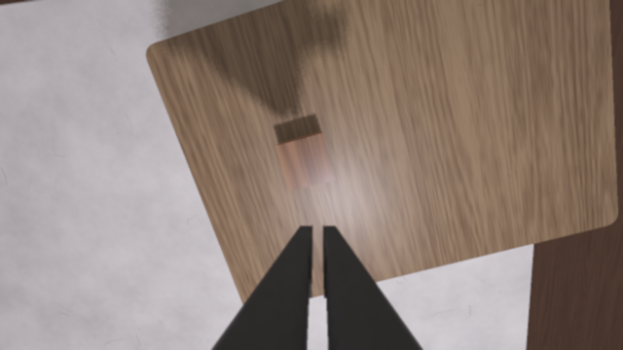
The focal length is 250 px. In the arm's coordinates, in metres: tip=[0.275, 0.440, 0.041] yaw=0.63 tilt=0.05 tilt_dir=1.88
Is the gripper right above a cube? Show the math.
Cube: at (305, 161)
Going straight down, the gripper lands at: (316, 181)
Gap right in the image: about -0.008 m
Gap up in the image: about 0.016 m
Image right, in the arm's axes = (cos(yaw), sin(yaw)) = (cos(0.63), sin(0.63)) = (0.808, 0.589)
Image up, in the arm's axes = (-sin(yaw), cos(yaw)) = (-0.589, 0.808)
Move = gap right * image right + gap up * image up = -0.008 * (0.808, 0.589) + 0.016 * (-0.589, 0.808) = (-0.016, 0.008) m
Goal = tip + move = (0.275, 0.440) + (-0.016, 0.008) = (0.259, 0.448) m
Distance to move = sqrt((-0.016)^2 + 0.008^2) = 0.018 m
Lined up (within 0.02 m)? 0.018 < 0.02, so yes
